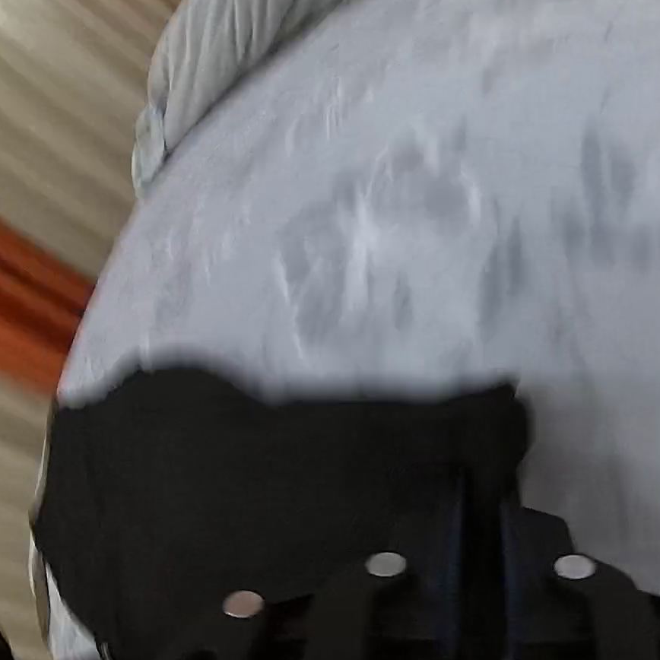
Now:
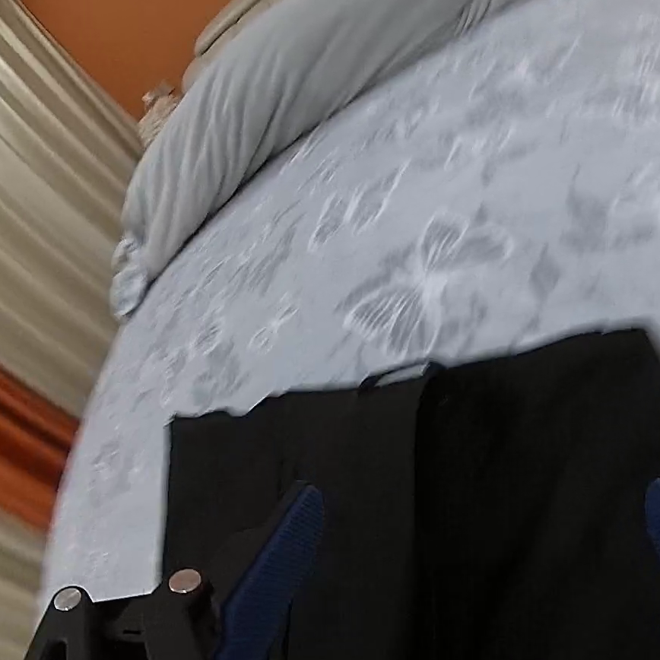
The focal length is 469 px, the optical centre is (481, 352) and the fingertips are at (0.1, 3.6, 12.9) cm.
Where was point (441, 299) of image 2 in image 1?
[365, 266]
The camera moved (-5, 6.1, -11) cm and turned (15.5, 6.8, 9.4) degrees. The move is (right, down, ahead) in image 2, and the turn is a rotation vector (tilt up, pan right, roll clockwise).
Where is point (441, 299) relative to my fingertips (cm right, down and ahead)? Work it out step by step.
Same point in image 1: (365, 266)
Lens distortion: small
With the camera's turn undone = (365, 266) rotated by (-15.5, -6.8, -9.4) degrees = (302, 418)
Parallax in x = 302 - 441 = -139 px
Pixels from centre = 302 - 481 = -179 px
Depth = (focal length * move right - pixels from centre * move ahead) / parallax = (469 * (-5) - (-179) * (-11)) / (-139) = (-2345 - 1969) / (-139) = -4314 / (-139) = 31.0 cm
Right of the camera = (x - centre x) * depth / focal length = (441 - 481) * 31.0 / 469 = -2.6 cm
Down from the camera = (y - centre y) * depth / focal length = (299 - 352) * 31.0 / 469 = -3.5 cm
Offset = (right, down, depth) - fingertips = (-2.6, -3.5, 31.0) - (0.1, 3.6, 12.9) = (-2.7, -7.1, 18.1) cm
Between the fingers? no
